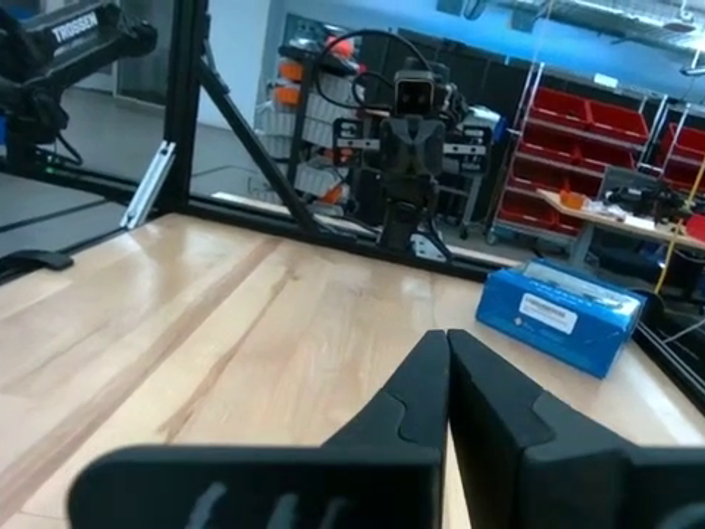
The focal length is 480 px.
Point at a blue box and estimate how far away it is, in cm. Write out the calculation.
Location: (550, 306)
Endpoints: (490, 277), (626, 339)
Size in pixels = √((626 - 490)² + (339 - 277)²) = 149 px
Physical size ≈ 16.5 cm
Depth = focal length × physical size / size in pixels = 480 × 16.5 / 149 = 53.2 cm
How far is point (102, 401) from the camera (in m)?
0.321
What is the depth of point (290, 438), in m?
0.330
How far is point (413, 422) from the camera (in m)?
0.063
